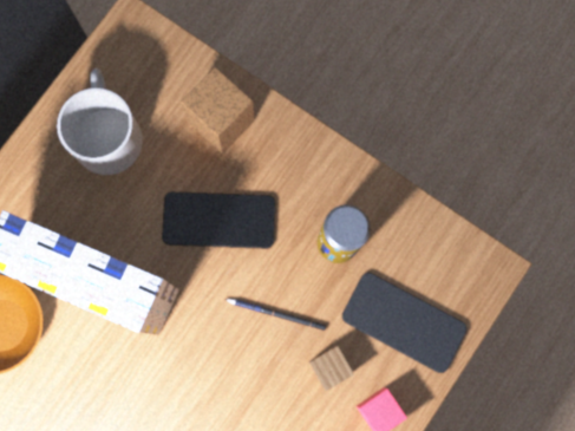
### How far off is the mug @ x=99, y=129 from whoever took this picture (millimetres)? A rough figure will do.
The camera is 1038 mm from the mug @ x=99, y=129.

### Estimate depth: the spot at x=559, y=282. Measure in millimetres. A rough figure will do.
Somewhere near 1658 mm.

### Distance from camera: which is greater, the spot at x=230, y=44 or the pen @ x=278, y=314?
I think the spot at x=230, y=44.

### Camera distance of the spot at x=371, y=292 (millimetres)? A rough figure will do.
It's about 1006 mm away.

